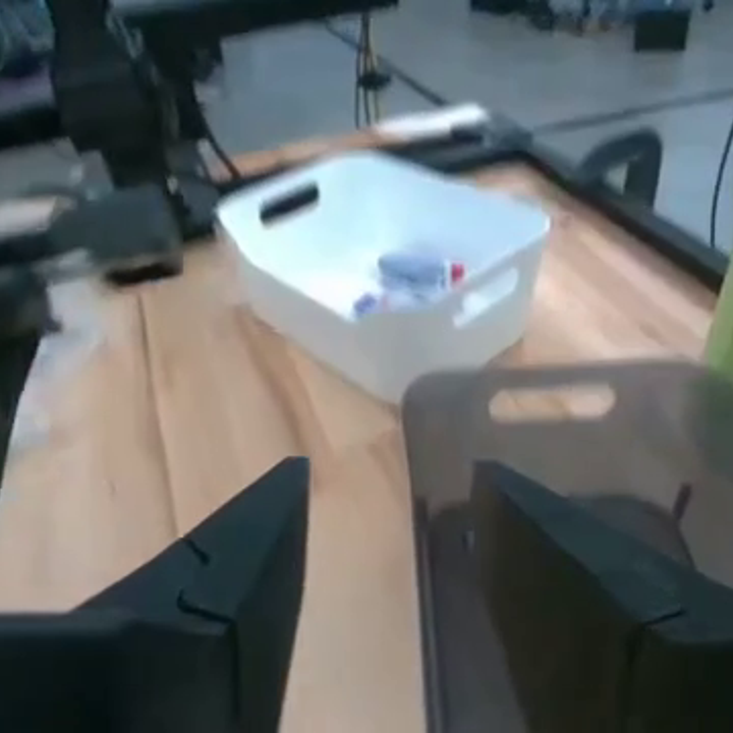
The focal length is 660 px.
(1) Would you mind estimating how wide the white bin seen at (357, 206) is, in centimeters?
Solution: I'd say 21.1 centimeters.
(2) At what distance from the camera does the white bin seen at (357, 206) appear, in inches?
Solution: About 19.1 inches.
